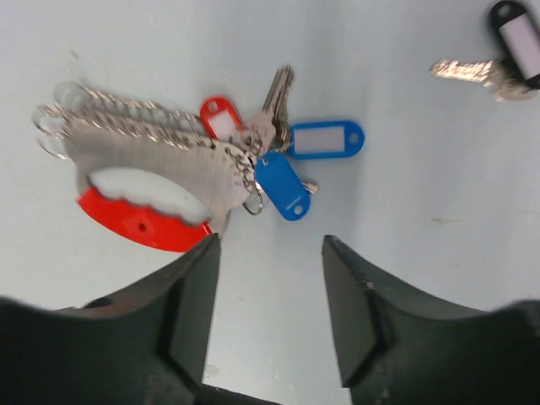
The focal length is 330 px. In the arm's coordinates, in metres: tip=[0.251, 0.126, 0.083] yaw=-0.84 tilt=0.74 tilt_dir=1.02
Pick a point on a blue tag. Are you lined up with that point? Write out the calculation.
Blue tag: at (276, 176)
Spot straight below the gripper: (297, 213)
Error right in the image ~ -0.012 m
Error up in the image ~ 0.024 m
Image right, in the arm's axes = (cos(yaw), sin(yaw)) = (cos(-0.84), sin(-0.84)) = (0.667, -0.745)
Image up, in the arm's axes = (-sin(yaw), cos(yaw)) = (0.745, 0.667)
Move = error right * image right + error up * image up = -0.012 * (0.667, -0.745) + 0.024 * (0.745, 0.667) = (0.010, 0.025) m
Goal = tip + move = (0.251, 0.126) + (0.010, 0.025) = (0.261, 0.151) m
Distance to move = sqrt(0.010**2 + 0.025**2) = 0.027 m
Lined up (within 0.02 m)? 0.027 >= 0.02, so no
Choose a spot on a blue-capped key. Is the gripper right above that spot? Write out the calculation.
Blue-capped key: at (317, 139)
Spot straight below the gripper: (297, 213)
Error right in the image ~ 0.011 m
Error up in the image ~ 0.045 m
Image right, in the arm's axes = (cos(yaw), sin(yaw)) = (cos(-0.84), sin(-0.84)) = (0.667, -0.745)
Image up, in the arm's axes = (-sin(yaw), cos(yaw)) = (0.745, 0.667)
Move = error right * image right + error up * image up = 0.011 * (0.667, -0.745) + 0.045 * (0.745, 0.667) = (0.041, 0.022) m
Goal = tip + move = (0.251, 0.126) + (0.041, 0.022) = (0.292, 0.148) m
Distance to move = sqrt(0.041**2 + 0.022**2) = 0.047 m
Lined up (within 0.02 m)? 0.047 >= 0.02, so no
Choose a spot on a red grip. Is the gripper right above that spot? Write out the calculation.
Red grip: at (154, 229)
Spot straight below the gripper: (297, 213)
Error right in the image ~ -0.107 m
Error up in the image ~ -0.019 m
Image right, in the arm's axes = (cos(yaw), sin(yaw)) = (cos(-0.84), sin(-0.84)) = (0.667, -0.745)
Image up, in the arm's axes = (-sin(yaw), cos(yaw)) = (0.745, 0.667)
Move = error right * image right + error up * image up = -0.107 * (0.667, -0.745) + (-0.019) * (0.745, 0.667) = (-0.086, 0.067) m
Goal = tip + move = (0.251, 0.126) + (-0.086, 0.067) = (0.165, 0.193) m
Distance to move = sqrt((-0.086)**2 + 0.067**2) = 0.109 m
Lined up (within 0.02 m)? 0.109 >= 0.02, so no
